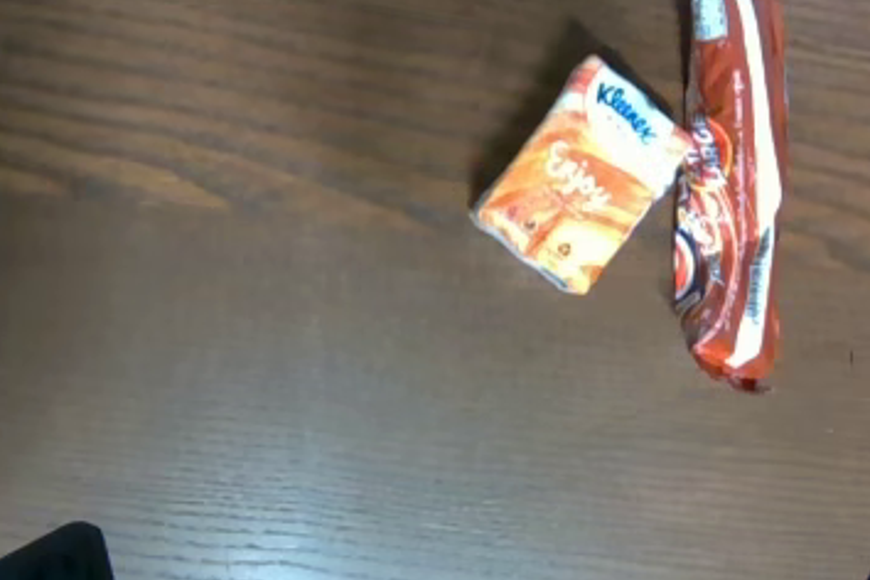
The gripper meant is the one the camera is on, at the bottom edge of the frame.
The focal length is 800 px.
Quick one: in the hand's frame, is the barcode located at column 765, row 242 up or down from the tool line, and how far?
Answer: Down 1.7 in
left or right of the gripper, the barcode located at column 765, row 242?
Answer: Right
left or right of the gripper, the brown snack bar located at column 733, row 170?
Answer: Right
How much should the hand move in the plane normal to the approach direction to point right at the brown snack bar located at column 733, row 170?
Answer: Right 3.7 in / down 0.8 in
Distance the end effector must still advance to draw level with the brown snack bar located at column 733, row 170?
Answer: 8.8 in
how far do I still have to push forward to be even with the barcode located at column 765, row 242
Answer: 8.3 in
